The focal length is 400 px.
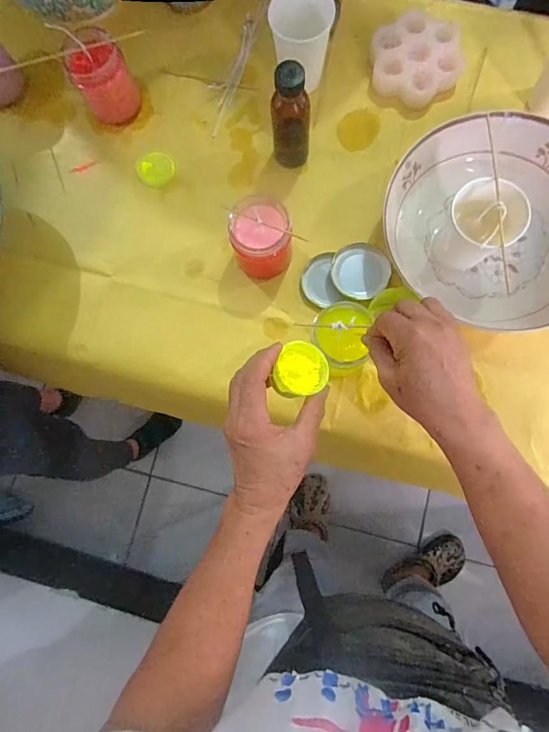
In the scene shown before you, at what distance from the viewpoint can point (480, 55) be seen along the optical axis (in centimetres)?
49.4

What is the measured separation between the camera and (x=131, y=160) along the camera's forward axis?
19.84 inches

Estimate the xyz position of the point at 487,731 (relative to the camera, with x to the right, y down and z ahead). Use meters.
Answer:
(0.137, 0.234, 0.256)

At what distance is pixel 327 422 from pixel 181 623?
0.798 ft

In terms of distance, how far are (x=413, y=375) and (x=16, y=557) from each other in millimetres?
1037

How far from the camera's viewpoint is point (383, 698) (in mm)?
310

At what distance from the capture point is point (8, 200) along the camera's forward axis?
493 millimetres

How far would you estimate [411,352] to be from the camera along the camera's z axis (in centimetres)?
32.0

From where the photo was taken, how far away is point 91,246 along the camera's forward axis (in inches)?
19.55

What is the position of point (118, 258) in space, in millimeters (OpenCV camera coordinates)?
(-194, -133, 496)

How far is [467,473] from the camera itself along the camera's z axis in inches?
11.99

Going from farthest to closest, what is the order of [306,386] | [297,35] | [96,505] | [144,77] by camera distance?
[96,505] → [144,77] → [297,35] → [306,386]

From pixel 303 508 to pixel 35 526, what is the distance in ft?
2.237

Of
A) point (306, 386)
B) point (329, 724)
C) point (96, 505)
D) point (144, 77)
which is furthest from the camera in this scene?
point (96, 505)

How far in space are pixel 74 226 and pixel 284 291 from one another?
274 millimetres

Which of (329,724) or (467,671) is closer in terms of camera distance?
(329,724)

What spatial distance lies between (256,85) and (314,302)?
0.287 m

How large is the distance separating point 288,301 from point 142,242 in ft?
0.643

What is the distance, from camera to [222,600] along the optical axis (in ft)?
1.030

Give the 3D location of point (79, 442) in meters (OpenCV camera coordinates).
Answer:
(-0.462, 0.181, 0.946)

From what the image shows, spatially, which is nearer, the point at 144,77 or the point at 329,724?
the point at 329,724

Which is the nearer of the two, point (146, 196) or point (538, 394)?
point (538, 394)

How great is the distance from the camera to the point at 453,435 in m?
0.307
